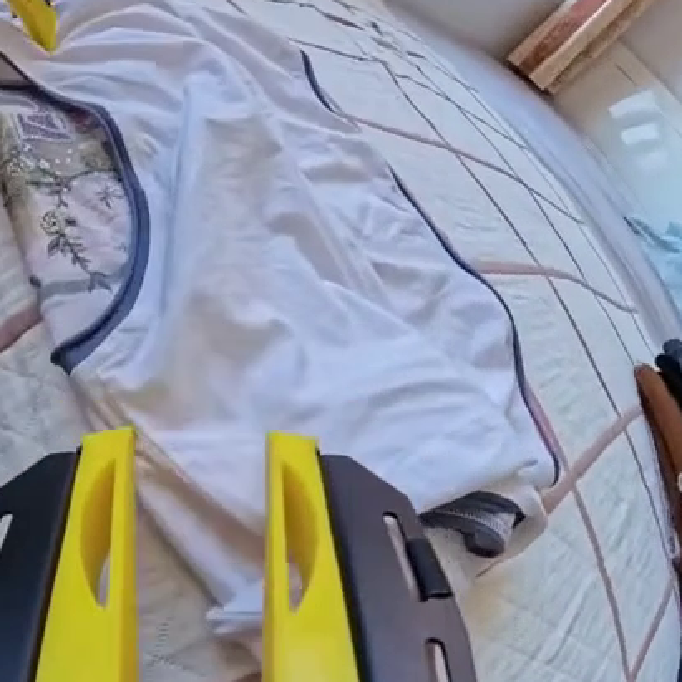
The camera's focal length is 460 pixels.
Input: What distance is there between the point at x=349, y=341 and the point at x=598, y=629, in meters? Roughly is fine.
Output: 0.30 meters
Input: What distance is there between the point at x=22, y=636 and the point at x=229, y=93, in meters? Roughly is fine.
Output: 0.40 meters
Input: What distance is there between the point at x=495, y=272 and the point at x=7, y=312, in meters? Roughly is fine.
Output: 0.42 meters
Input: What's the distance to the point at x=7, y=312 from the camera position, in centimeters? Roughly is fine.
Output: 20 centimeters
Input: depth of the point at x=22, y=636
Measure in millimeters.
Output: 50 millimeters
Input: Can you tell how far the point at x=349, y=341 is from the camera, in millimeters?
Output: 267 millimeters
